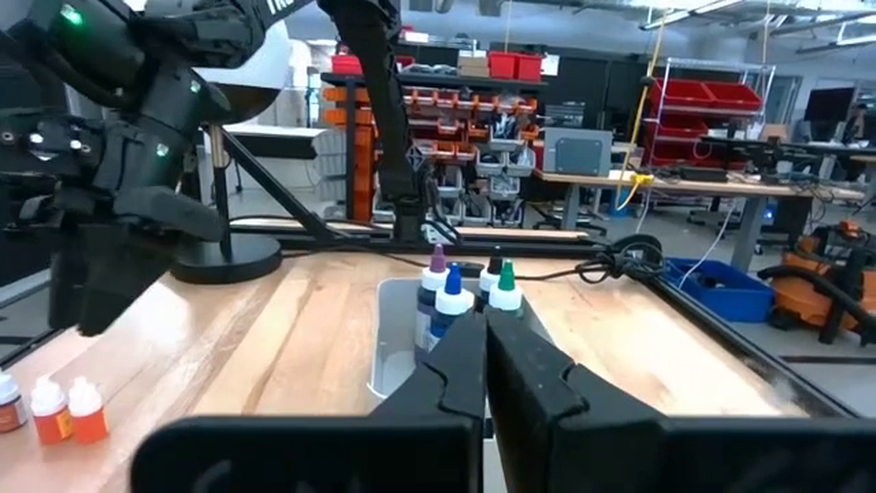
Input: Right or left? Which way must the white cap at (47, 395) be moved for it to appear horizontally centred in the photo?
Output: right
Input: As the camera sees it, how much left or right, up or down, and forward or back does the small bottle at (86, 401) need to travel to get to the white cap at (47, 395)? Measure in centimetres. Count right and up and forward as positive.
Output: [-2.3, 0.7, -0.6]
